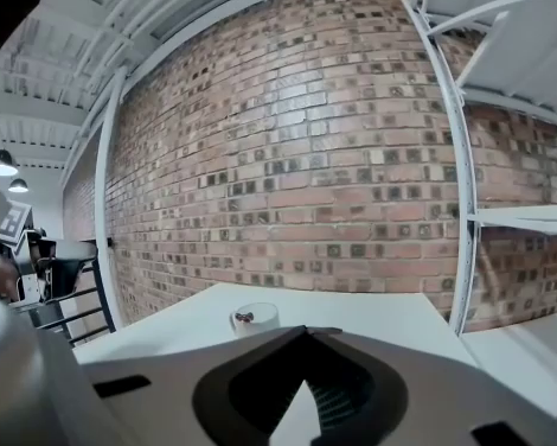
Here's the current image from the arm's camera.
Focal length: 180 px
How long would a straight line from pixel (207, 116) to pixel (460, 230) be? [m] 1.146 m
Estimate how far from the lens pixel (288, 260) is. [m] 0.656 m
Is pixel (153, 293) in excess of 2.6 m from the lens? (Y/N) N
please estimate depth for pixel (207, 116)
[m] 0.825 m
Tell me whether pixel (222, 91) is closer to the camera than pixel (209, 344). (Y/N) N
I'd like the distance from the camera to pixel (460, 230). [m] 0.373 m
